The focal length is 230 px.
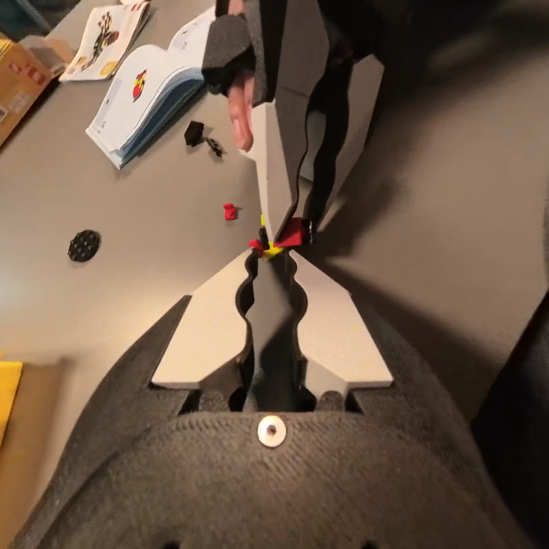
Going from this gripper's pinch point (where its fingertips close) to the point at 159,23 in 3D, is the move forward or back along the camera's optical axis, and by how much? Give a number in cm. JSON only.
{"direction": "forward", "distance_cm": 16.0}

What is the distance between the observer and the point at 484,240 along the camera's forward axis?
0.129 metres

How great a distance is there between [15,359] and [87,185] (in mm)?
174

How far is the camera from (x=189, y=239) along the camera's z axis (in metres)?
0.186

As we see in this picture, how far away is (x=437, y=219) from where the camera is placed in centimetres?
14.0

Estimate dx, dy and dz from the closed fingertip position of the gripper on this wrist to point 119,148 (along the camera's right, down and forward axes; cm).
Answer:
(-15.2, -10.8, 7.3)

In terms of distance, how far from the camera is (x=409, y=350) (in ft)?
0.238

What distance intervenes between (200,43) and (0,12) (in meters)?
4.725

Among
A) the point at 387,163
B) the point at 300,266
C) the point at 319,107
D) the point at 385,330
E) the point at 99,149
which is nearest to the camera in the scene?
the point at 385,330

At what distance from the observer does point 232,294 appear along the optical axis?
0.313 ft

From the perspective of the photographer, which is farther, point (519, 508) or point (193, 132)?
point (193, 132)

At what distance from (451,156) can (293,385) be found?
0.175 meters

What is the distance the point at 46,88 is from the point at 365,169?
0.485 m

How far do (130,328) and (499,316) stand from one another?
0.231 m

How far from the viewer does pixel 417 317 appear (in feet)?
0.416

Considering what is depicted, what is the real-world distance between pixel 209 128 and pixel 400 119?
0.165 metres

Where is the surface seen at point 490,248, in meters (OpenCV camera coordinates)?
(0.120, -0.014, 0.127)

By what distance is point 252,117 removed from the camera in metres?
0.106

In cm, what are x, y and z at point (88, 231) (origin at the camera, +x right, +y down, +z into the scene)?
(-17.2, -4.0, 21.4)

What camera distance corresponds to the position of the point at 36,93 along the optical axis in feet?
1.064

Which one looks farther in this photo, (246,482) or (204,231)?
(204,231)

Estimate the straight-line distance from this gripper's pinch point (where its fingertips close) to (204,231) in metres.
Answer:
0.068

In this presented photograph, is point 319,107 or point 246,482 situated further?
point 319,107

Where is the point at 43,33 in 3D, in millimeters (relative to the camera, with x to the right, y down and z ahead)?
(-2566, -2687, 2563)

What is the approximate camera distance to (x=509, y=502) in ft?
0.314

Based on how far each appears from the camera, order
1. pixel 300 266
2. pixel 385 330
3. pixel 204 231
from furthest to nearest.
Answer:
pixel 204 231
pixel 300 266
pixel 385 330

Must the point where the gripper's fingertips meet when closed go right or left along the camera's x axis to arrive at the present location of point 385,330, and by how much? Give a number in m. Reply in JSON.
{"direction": "right", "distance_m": 0.038}
